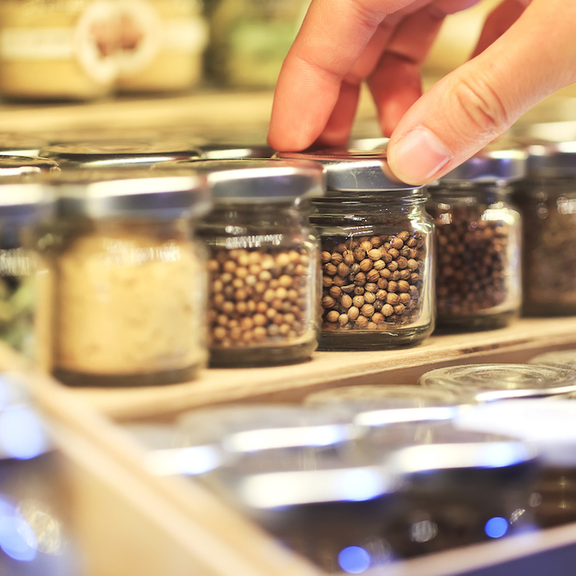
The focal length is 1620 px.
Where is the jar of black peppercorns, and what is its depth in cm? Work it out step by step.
Location: (258, 260)
Opposite edges: (254, 159), (264, 364)
Apparent size = √((264 - 254)² + (364 - 159)²) = 205 px
Real size ≈ 6.4 cm
Distance = focal length × real size / apparent size = 1620 × 6.4 / 205 = 50.6 cm
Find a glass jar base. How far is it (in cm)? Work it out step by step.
Location: (128, 379)
Opposite edges: (56, 379), (200, 371)
Apparent size = √((200 - 56)² + (379 - 371)²) = 144 px
Real size ≈ 4.2 cm
Distance = focal length × real size / apparent size = 1620 × 4.2 / 144 = 47.2 cm
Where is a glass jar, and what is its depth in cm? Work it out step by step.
Location: (128, 277)
Opposite edges: (126, 383), (128, 173)
Apparent size = √((128 - 126)² + (383 - 173)²) = 210 px
Real size ≈ 6.2 cm
Distance = focal length × real size / apparent size = 1620 × 6.2 / 210 = 47.8 cm
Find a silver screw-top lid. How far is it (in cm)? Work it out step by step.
Location: (268, 428)
Opposite edges: (177, 424), (359, 428)
Apparent size = √((359 - 177)² + (428 - 424)²) = 182 px
Real size ≈ 4.8 cm
Distance = focal length × real size / apparent size = 1620 × 4.8 / 182 = 42.7 cm
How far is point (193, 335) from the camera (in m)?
0.48
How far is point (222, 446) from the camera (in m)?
0.41
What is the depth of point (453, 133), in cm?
50.2
